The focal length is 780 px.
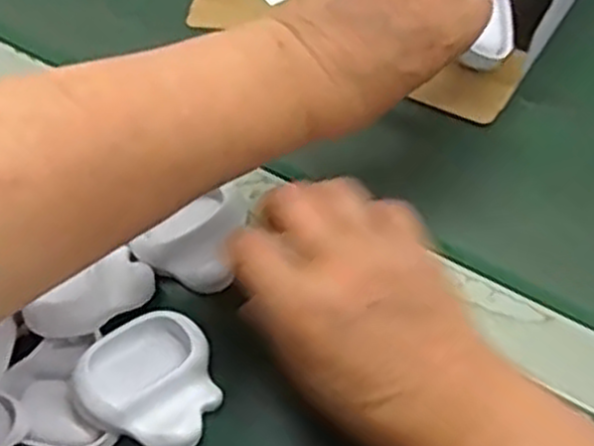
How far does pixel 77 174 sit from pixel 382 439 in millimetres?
150

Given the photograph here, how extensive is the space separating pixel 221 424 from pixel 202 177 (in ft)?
0.391

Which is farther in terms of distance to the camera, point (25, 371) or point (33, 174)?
point (25, 371)

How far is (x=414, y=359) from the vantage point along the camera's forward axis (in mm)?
301

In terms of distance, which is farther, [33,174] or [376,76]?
[376,76]

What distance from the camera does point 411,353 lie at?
0.989ft

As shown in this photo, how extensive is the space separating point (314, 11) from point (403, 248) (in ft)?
0.392

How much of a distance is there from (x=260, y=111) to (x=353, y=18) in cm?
6.3

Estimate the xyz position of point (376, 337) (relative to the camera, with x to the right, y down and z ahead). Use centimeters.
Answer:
(3.2, 4.5, 30.4)

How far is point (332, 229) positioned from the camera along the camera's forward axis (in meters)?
0.320

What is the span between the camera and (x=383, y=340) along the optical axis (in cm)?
30.3

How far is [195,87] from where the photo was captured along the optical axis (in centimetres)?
32.0

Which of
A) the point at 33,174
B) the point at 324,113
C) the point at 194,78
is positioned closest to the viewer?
the point at 33,174

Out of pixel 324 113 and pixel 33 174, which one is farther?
pixel 324 113

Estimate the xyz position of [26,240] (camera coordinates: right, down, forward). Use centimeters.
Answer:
(-9.2, 0.7, 28.1)

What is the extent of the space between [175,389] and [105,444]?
41mm

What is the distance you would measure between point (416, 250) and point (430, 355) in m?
0.045

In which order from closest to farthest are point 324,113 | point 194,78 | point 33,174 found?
point 33,174, point 194,78, point 324,113

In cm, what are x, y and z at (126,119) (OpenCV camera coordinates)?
(-6.2, -3.8, 30.3)

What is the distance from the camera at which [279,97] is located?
338 mm

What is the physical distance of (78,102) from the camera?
0.980 feet

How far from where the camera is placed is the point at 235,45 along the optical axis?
13.34 inches

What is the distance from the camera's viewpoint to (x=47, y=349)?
0.391 meters
